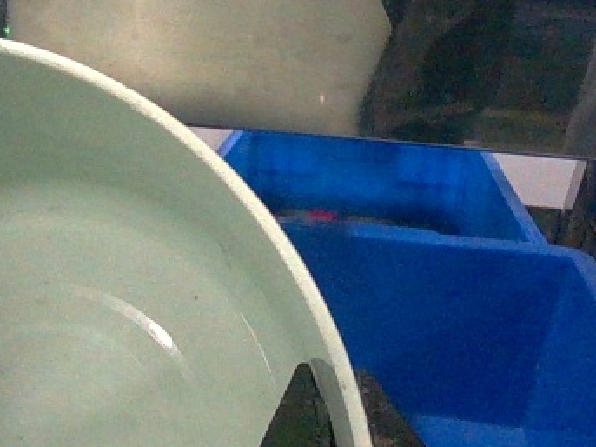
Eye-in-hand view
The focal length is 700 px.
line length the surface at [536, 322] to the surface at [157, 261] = 49.1cm
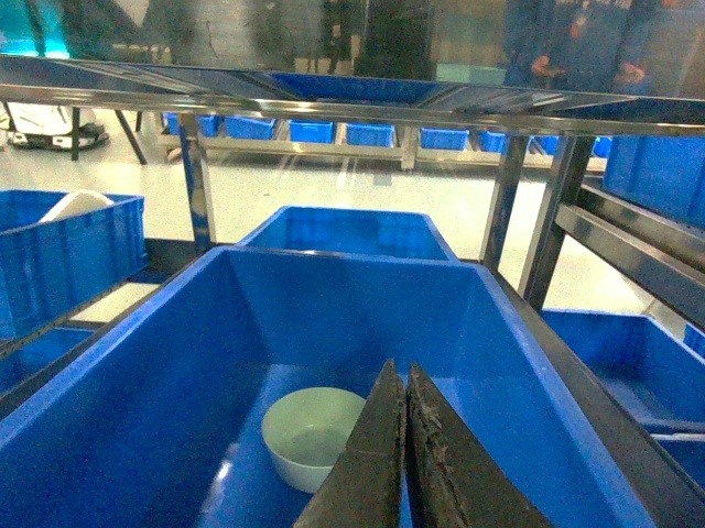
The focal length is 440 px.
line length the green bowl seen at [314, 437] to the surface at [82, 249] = 58.7cm
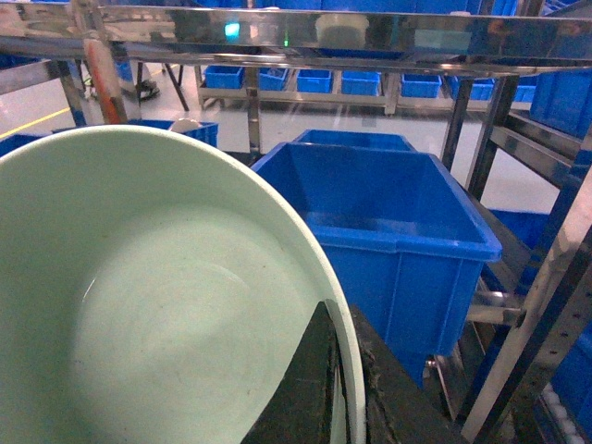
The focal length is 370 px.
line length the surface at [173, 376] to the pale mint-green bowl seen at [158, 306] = 2.3cm
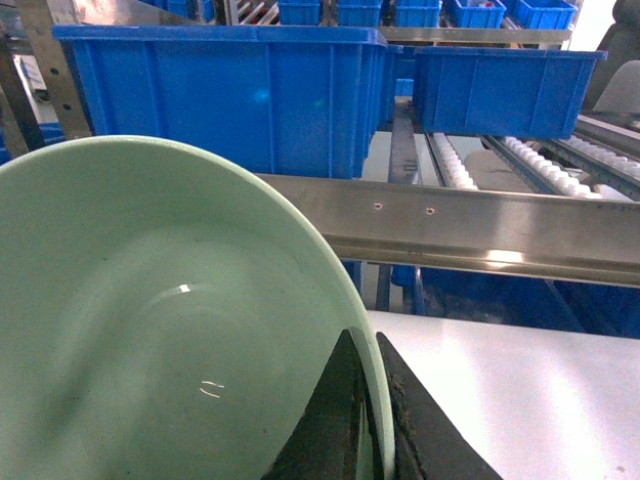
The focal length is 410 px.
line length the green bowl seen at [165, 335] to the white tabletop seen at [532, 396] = 46.3cm
